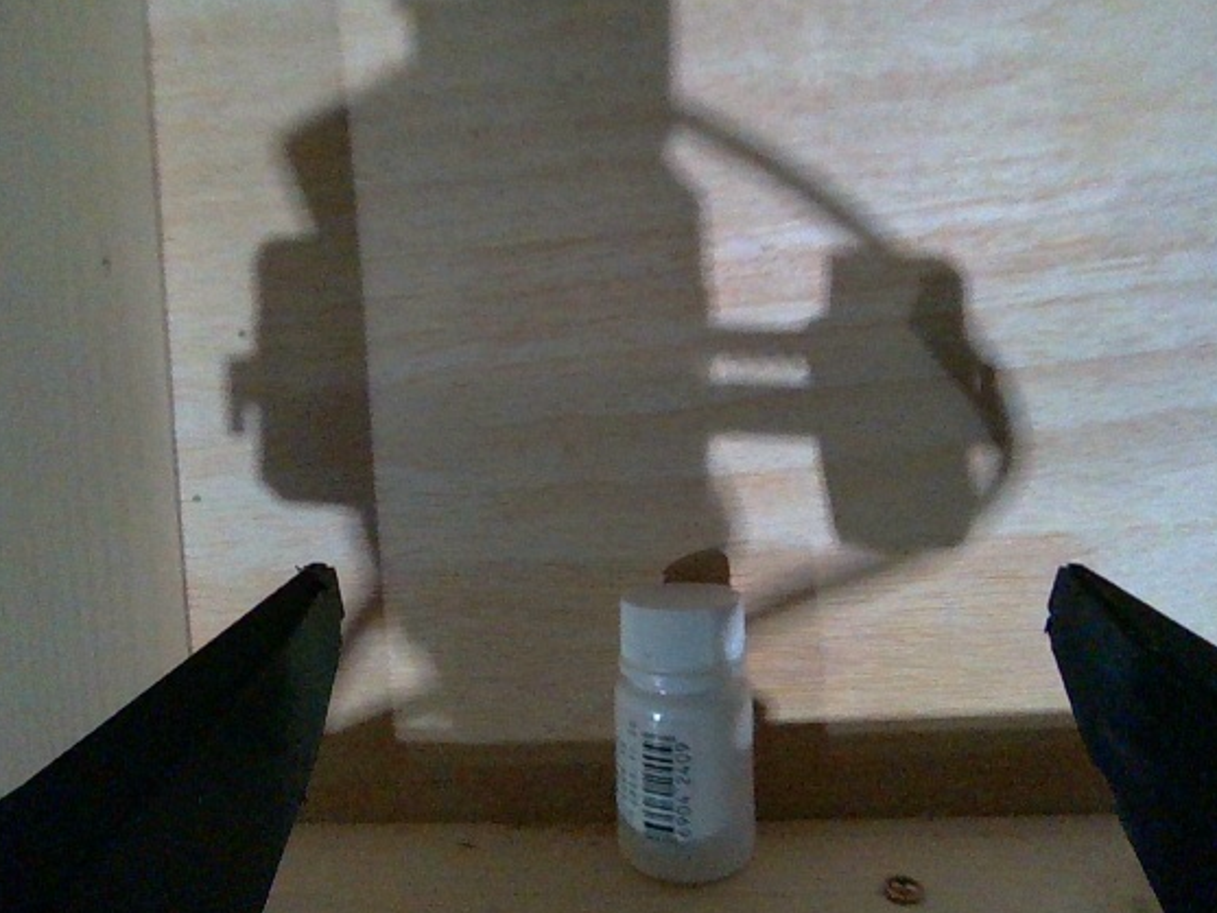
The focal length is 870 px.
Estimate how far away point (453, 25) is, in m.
0.202
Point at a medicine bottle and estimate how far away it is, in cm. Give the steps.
Location: (684, 710)
Edge pixels: (617, 733), (750, 733)
Span in the image = 750 − 617 = 133 px
Actual span ≈ 2.8 cm
Depth = focal length × actual span / span in the image = 870 × 2.8 / 133 = 18.3 cm
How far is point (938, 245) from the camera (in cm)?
18.9
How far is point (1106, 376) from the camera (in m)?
0.186
